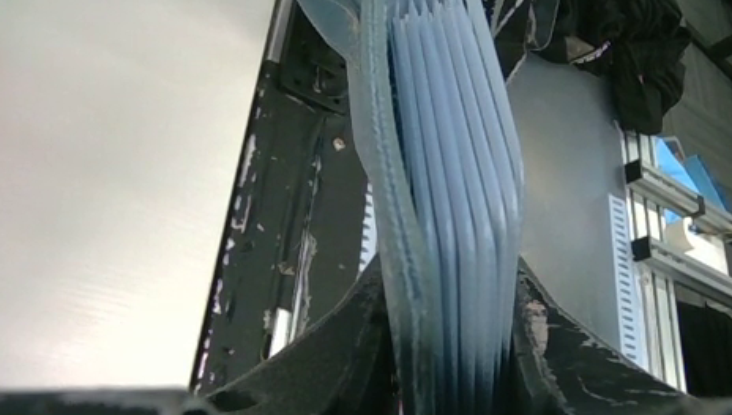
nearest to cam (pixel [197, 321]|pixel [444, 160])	Pixel [444, 160]
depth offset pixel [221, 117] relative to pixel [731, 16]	-332.2 cm
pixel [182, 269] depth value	49.8 cm
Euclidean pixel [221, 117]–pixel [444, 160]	48.5 cm
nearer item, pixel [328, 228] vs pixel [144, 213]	Pixel [144, 213]
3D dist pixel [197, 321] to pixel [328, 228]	13.3 cm
